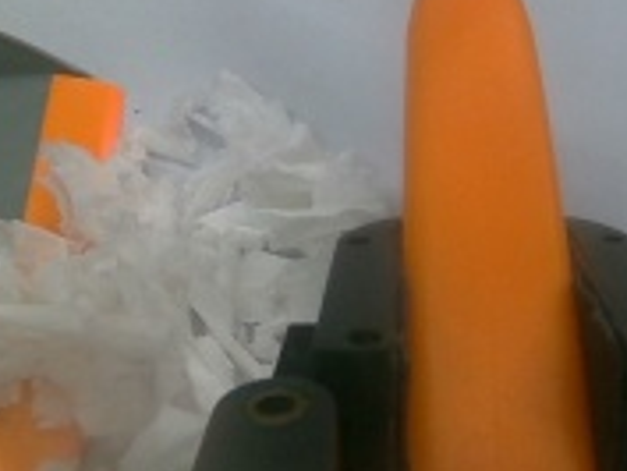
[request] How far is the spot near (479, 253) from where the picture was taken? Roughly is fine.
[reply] 10 cm
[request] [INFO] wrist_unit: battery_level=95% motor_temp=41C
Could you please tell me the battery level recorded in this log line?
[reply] The battery level recorded is 95%.
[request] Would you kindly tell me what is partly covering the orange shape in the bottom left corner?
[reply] Thin, white, paper-like material
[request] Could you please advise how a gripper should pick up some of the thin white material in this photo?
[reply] Pinch a small clump gently and lift it slowly, as the thin pieces could tear or scatter.
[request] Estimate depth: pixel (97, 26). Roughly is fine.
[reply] 22 cm
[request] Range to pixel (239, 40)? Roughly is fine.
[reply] 22 cm
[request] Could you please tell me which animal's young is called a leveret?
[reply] A hare
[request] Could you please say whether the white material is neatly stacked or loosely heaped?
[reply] Loosely heaped and crumpled
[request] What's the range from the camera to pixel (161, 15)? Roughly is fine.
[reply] 23 cm
